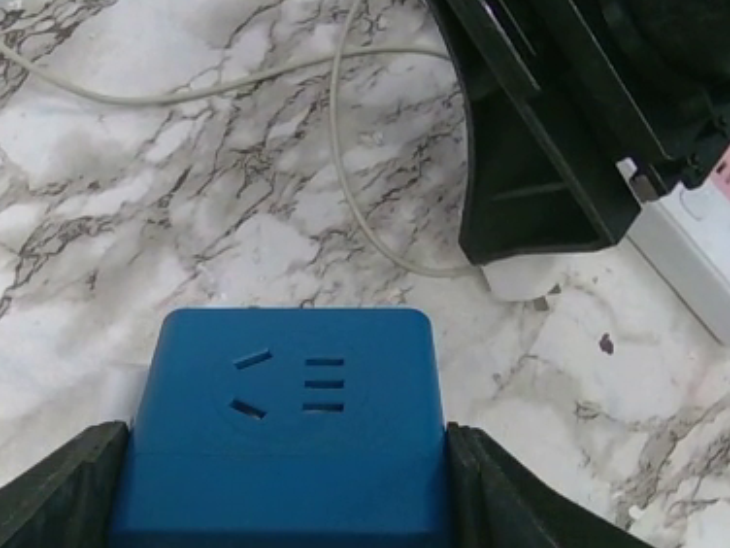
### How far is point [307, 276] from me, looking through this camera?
Close to 0.308 meters.

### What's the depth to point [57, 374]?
0.264 meters.

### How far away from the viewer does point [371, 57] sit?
I'd estimate 0.343 meters.

